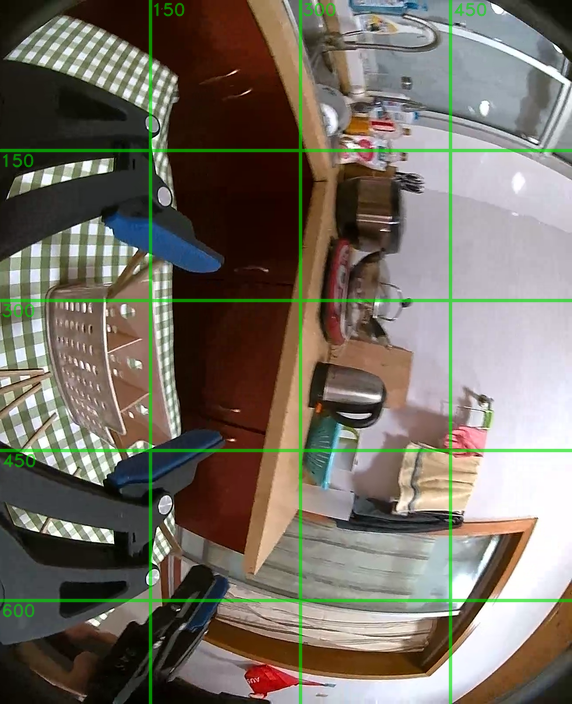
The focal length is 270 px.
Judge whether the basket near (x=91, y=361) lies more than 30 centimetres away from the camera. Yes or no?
No

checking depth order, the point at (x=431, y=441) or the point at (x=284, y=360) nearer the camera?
The point at (x=284, y=360)

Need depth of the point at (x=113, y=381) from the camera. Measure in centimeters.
Roughly 27.2 centimetres

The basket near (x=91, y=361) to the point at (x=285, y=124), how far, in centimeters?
Roughly 65.3 centimetres

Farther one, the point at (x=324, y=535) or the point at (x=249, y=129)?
The point at (x=324, y=535)

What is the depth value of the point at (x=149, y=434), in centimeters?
Roughly 28.2 centimetres

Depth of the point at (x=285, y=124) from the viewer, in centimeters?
Roughly 48.7 centimetres

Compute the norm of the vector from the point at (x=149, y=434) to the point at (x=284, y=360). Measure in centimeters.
Roughly 38.0 centimetres

